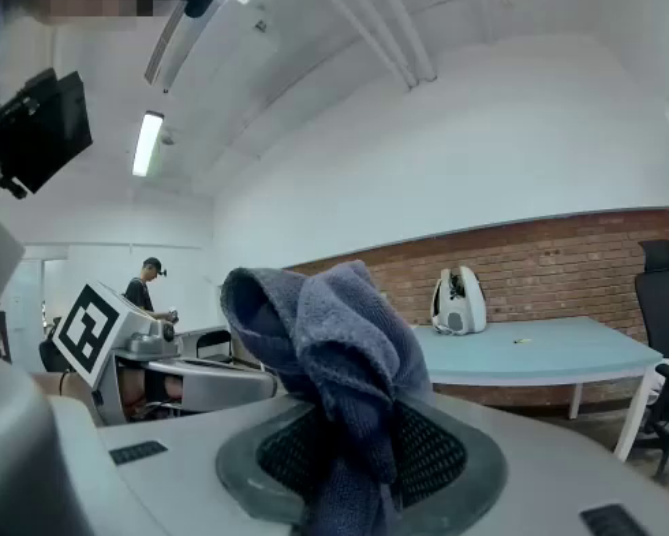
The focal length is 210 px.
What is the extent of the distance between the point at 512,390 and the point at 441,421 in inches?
68.33

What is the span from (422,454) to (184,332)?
12.047 ft

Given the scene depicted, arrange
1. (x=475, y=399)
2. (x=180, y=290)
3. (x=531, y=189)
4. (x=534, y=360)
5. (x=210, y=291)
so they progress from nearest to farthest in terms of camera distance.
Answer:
(x=534, y=360)
(x=531, y=189)
(x=475, y=399)
(x=180, y=290)
(x=210, y=291)

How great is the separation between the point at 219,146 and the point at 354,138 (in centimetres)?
194.5

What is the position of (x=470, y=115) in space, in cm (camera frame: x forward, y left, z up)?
(115.0, -95.3, 116.0)

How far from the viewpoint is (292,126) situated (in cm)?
231.9

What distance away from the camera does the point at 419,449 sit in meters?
0.060

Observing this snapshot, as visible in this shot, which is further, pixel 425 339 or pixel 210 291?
pixel 210 291

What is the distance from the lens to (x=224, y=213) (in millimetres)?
3456

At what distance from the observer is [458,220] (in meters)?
1.226

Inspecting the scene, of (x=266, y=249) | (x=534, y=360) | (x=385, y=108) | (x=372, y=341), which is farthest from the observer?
(x=266, y=249)

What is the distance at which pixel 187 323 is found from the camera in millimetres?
3121

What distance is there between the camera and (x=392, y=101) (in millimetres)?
1556

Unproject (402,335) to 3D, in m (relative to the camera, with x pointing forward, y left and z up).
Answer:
(0.094, -0.033, -0.033)

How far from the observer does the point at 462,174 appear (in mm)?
1205

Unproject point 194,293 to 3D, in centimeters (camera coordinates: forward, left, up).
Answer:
(334.2, 247.4, -40.2)

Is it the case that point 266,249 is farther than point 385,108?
Yes

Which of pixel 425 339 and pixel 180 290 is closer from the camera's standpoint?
pixel 425 339

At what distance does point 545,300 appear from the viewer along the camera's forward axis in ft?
3.042

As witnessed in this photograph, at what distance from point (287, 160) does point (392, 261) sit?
180.3cm

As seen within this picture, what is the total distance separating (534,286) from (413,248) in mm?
929

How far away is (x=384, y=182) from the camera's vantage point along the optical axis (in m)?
1.588

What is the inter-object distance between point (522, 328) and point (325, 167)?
2.116m
